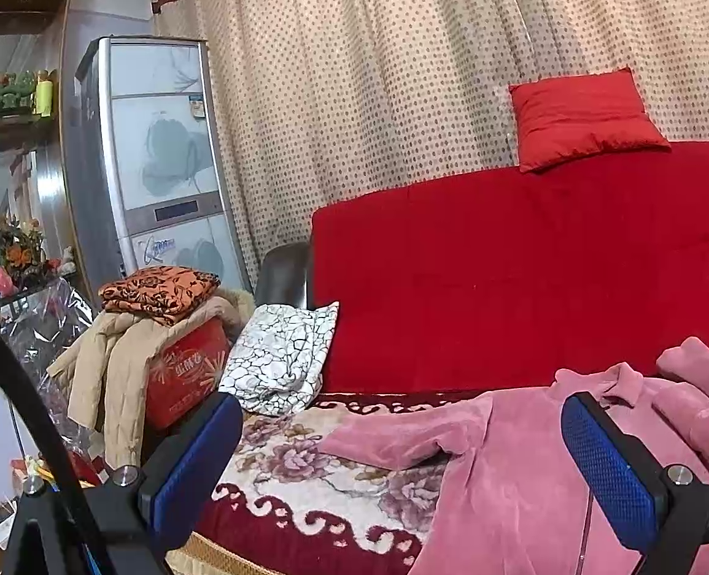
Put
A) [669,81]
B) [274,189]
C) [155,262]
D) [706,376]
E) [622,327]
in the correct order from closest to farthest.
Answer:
[706,376] < [622,327] < [669,81] < [155,262] < [274,189]

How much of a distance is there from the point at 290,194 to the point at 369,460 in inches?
40.06

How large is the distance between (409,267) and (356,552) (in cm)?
66.9

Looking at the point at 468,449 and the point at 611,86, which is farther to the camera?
the point at 611,86

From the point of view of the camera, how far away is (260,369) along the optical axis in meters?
0.846

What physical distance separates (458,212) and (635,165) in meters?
0.463

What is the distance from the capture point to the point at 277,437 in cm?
71.6

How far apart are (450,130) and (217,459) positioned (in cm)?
114.9

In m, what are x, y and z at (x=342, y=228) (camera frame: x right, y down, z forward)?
(-0.035, -0.169, 1.076)

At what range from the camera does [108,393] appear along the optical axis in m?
0.632

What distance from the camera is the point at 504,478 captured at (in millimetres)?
446

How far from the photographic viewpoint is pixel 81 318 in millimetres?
1101

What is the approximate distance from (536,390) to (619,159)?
0.577 m

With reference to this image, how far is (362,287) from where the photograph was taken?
984 millimetres

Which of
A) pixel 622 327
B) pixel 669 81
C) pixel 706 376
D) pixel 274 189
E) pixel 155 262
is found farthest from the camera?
pixel 274 189

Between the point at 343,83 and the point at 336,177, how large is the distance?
0.333 metres

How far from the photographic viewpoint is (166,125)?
1164mm

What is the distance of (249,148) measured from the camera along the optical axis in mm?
1343

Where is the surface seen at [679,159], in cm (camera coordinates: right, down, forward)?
(74.9, -30.6, 59.2)

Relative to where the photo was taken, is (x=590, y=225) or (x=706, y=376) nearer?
(x=706, y=376)

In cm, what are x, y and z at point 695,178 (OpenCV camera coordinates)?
(76.8, -25.6, 56.4)

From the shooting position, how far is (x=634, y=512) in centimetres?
5.5

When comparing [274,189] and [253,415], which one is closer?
[253,415]
